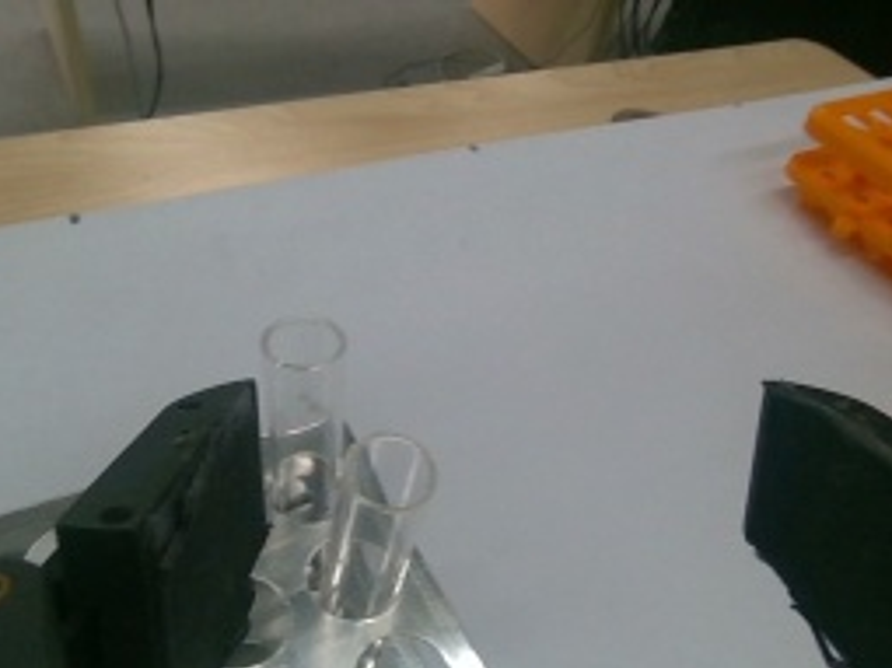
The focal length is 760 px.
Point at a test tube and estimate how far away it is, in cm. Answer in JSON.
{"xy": [365, 550], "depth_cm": 15.4}
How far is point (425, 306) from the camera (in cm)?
31.4
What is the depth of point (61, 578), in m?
0.070
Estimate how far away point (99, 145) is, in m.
0.388
